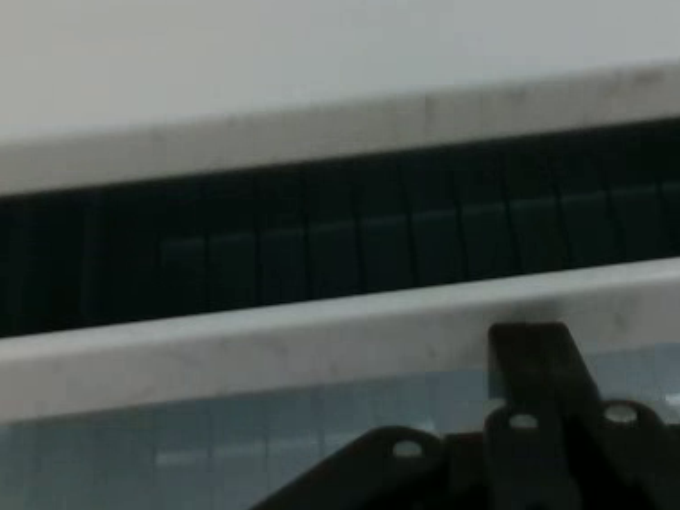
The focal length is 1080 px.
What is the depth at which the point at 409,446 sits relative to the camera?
142 millimetres

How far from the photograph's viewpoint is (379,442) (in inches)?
5.66

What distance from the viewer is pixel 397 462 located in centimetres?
13.8

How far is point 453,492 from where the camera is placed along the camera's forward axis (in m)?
0.140

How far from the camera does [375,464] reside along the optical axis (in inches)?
5.45

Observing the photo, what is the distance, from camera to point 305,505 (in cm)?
12.9

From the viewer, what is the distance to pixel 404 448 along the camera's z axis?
5.59 inches

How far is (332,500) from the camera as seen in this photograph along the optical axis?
0.130 m

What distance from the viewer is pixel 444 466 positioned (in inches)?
5.48
